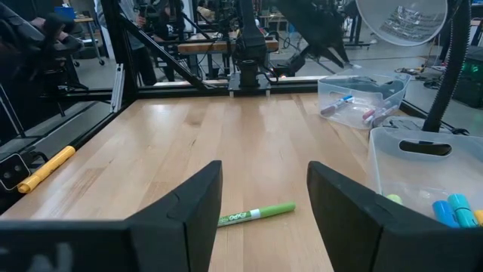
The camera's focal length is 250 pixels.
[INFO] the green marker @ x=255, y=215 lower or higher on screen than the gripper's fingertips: lower
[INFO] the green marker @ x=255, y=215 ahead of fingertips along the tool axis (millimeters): 152
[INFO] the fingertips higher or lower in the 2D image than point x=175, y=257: higher
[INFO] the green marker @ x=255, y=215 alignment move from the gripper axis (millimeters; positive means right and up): (7, -141)
